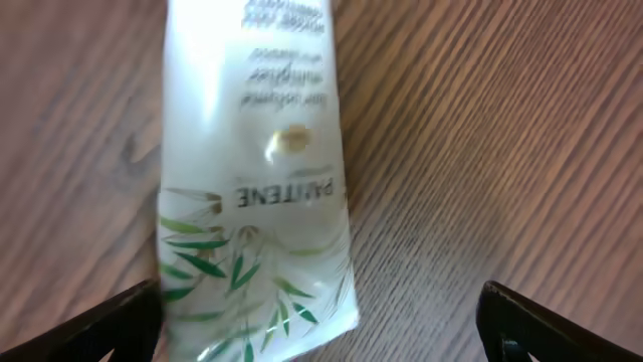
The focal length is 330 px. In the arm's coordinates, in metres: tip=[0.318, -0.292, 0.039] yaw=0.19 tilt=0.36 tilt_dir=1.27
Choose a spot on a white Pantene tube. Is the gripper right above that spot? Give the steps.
White Pantene tube: pixel (251, 181)
Where the gripper would land: (300, 251)
Offset right in the image ≈ -0.019 m
Offset up in the image ≈ 0.034 m
Image right, in the arm's axes = (cos(yaw), sin(yaw)) = (cos(0.19), sin(0.19)) = (0.982, 0.189)
Image up, in the arm's axes = (-sin(yaw), cos(yaw)) = (-0.189, 0.982)
Move = offset right × image right + offset up × image up = -0.019 × (0.982, 0.189) + 0.034 × (-0.189, 0.982) = (-0.025, 0.030) m
New position = tip + move = (0.318, -0.292) + (-0.025, 0.030) = (0.293, -0.262) m
Length of the move = √((-0.025)² + 0.030²) = 0.039 m
Lined up (within 0.02 m)? 0.039 ≥ 0.02, so no
